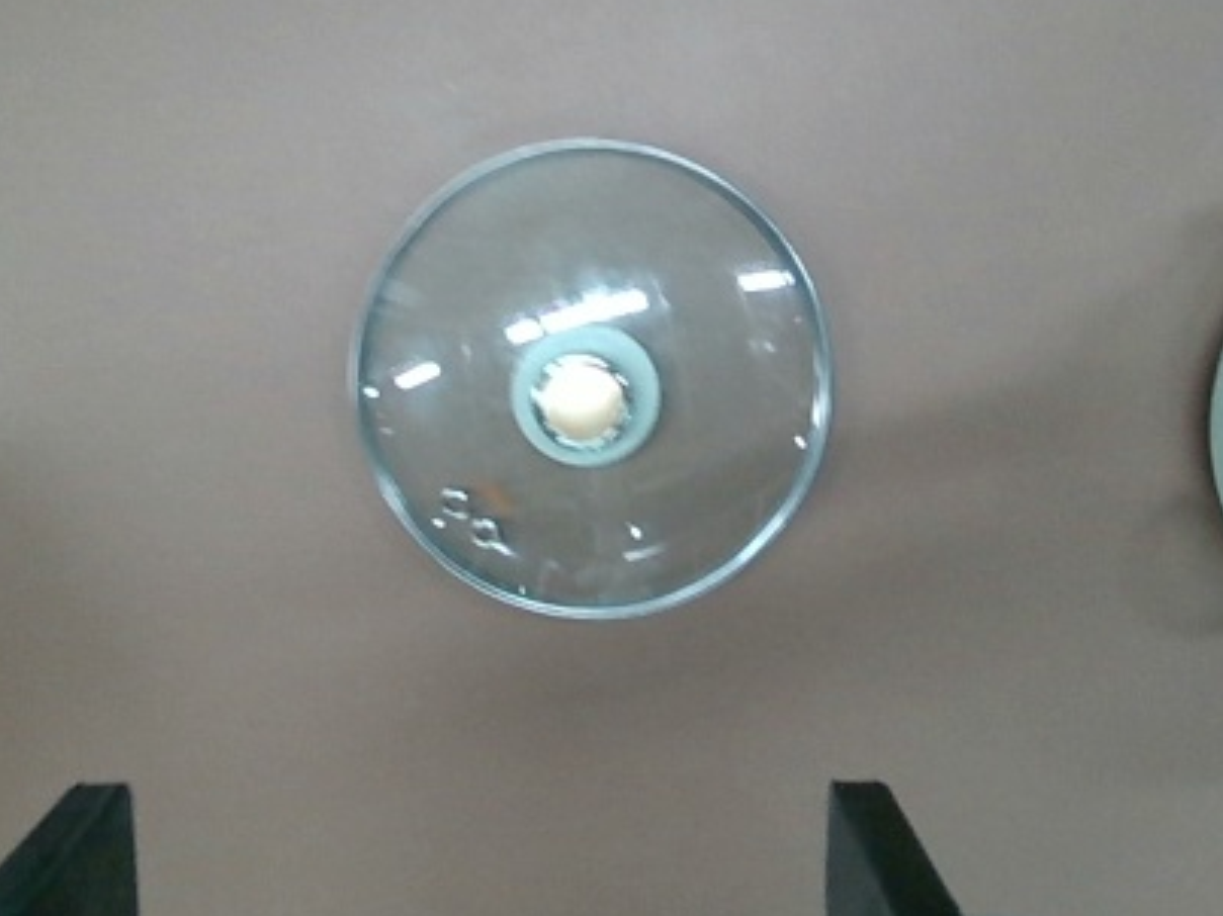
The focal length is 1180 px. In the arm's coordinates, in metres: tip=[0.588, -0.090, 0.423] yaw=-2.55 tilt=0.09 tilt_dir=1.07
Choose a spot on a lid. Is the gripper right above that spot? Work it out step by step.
Lid: at (593, 377)
Where the gripper would land: (603, 386)
Offset right in the picture ≈ -0.005 m
Offset up in the picture ≈ 0.003 m
Picture right, in the arm's axes = (cos(yaw), sin(yaw)) = (cos(-2.55), sin(-2.55)) = (-0.830, -0.558)
Picture up, in the arm's axes = (-sin(yaw), cos(yaw)) = (0.558, -0.830)
Move = offset right · picture right + offset up · picture up = -0.005 · (-0.830, -0.558) + 0.003 · (0.558, -0.830) = (0.006, 0.000) m
Target = tip + move = (0.588, -0.090) + (0.006, 0.000) = (0.594, -0.090) m
Length of the move = √(0.006² + 0.000²) = 0.006 m
Lined up (within 0.02 m)? 0.006 < 0.02, so yes
